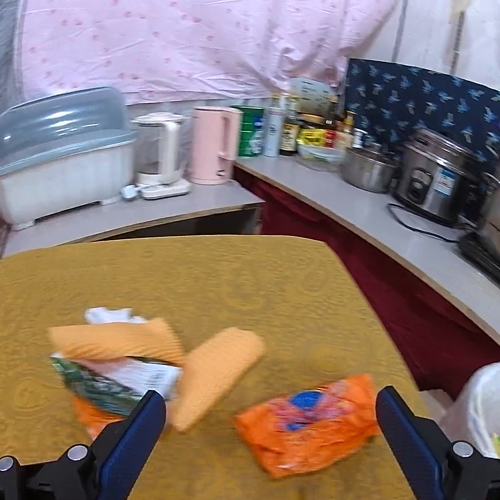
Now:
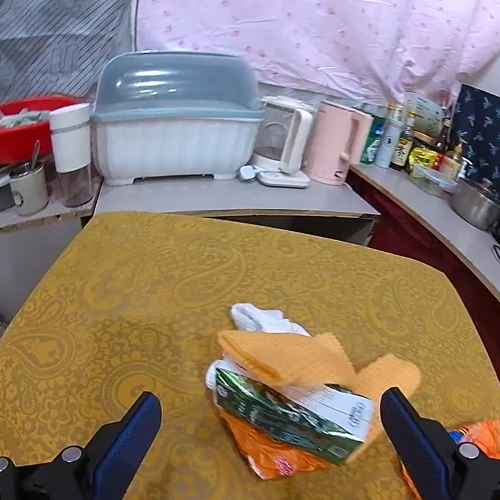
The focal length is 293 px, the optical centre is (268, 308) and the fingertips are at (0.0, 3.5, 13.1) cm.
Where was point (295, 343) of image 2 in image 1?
[113, 329]
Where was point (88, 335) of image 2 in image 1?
out of view
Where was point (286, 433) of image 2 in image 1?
[108, 404]
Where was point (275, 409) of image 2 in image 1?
[92, 383]
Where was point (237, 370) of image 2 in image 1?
[64, 357]
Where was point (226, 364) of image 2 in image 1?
[58, 354]
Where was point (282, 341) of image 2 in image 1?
[102, 329]
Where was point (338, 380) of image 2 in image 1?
[148, 354]
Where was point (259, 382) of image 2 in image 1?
[78, 363]
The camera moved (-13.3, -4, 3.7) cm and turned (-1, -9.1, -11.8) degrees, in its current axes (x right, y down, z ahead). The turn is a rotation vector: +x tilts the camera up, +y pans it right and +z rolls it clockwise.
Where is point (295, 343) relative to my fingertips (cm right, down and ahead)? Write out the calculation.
Match in image 1: (113, 329)
Lens distortion: too large to triangulate
Estimated depth ≈ 22.1 cm
Right of the camera = (x − centre x) × depth ÷ focal length = (295 − 268) × 22.1 ÷ 293 = 2.0 cm
Down from the camera = (y − centre y) × depth ÷ focal length = (343 − 308) × 22.1 ÷ 293 = 2.6 cm
From the fingertips = (right, down, depth) − fingertips = (2.0, 2.6, 22.1) − (0.0, 3.5, 13.1) = (2.0, -0.9, 9.0) cm
Would the fingertips close on that exact spot? no
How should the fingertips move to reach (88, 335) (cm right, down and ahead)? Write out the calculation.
Match in image 1: out of view, so can't triangulate
Estimated depth ≈ 27.8 cm
Right of the camera ≈ -19.9 cm
Down from the camera ≈ 3.0 cm
From the fingertips = (right, down, depth) − fingertips = (-19.9, 3.0, 27.8) − (0.0, 3.5, 13.1) = (-19.9, -0.5, 14.7) cm
Would the fingertips close on that exact spot? no
